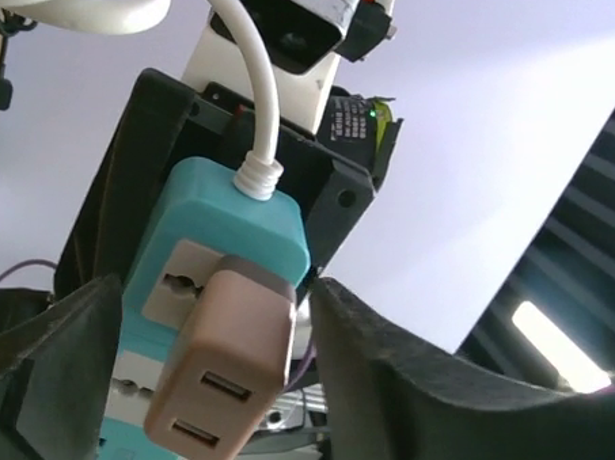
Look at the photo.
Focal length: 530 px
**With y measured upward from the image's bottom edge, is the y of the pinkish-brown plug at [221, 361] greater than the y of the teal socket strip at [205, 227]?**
no

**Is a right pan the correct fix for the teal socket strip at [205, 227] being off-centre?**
no

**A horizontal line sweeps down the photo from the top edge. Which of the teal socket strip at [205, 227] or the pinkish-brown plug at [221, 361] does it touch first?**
the teal socket strip

